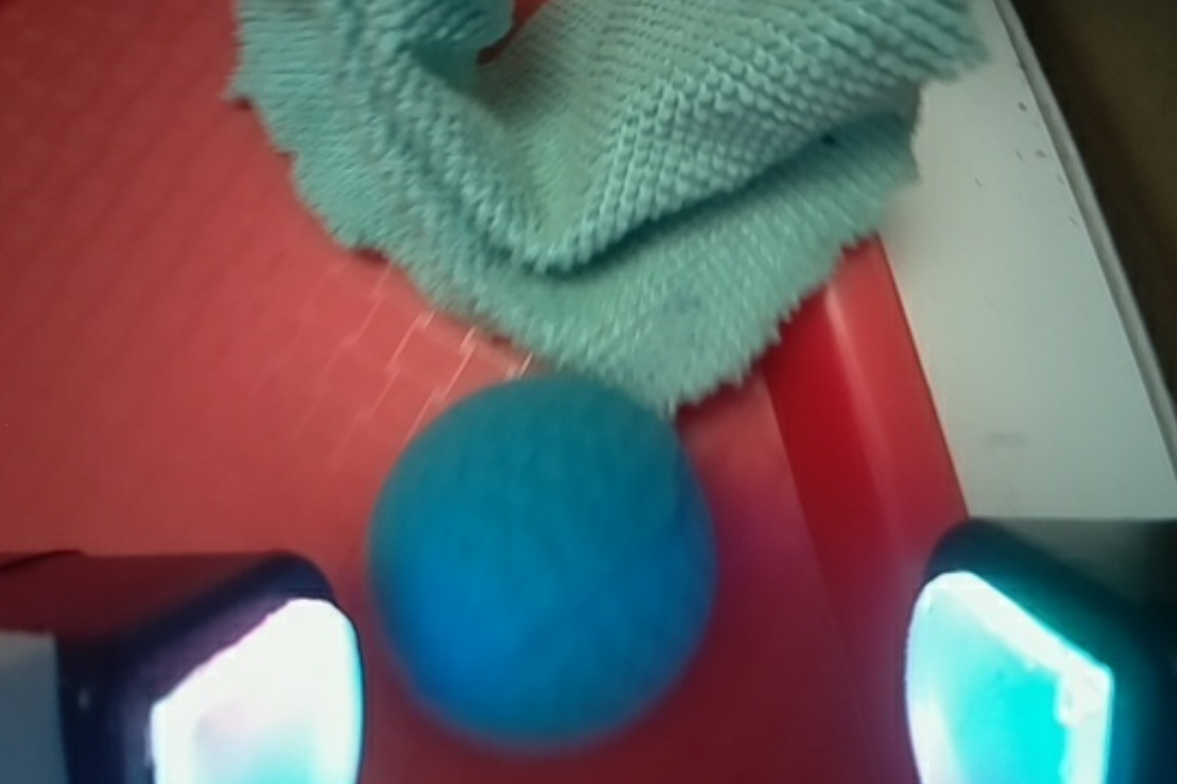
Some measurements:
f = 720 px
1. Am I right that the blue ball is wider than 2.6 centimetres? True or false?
True
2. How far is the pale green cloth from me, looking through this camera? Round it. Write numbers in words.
Nine centimetres
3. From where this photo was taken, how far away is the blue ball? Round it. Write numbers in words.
Seven centimetres
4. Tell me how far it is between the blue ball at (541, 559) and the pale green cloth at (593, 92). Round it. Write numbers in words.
Six centimetres
